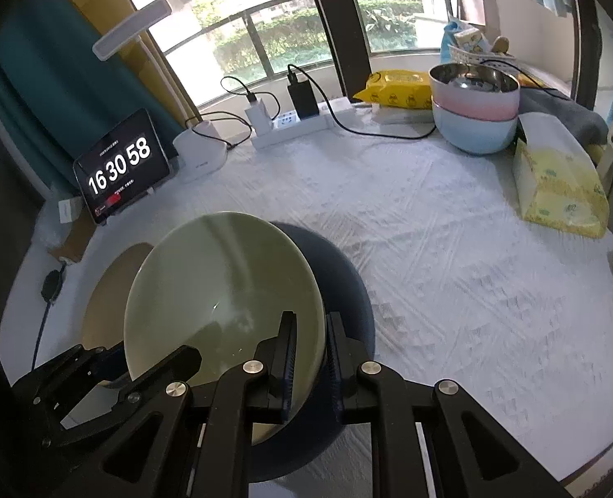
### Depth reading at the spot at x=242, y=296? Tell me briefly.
0.160 m or so.

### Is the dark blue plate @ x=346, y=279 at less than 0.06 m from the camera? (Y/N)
N

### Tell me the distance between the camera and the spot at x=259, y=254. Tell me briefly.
The camera is 0.144 m from the spot at x=259, y=254.

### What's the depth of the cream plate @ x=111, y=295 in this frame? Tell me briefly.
It's 0.287 m away.

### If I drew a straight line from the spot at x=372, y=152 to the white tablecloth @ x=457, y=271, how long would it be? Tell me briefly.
They're about 0.202 m apart.

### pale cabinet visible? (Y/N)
N

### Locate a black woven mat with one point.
I can't see the black woven mat here.

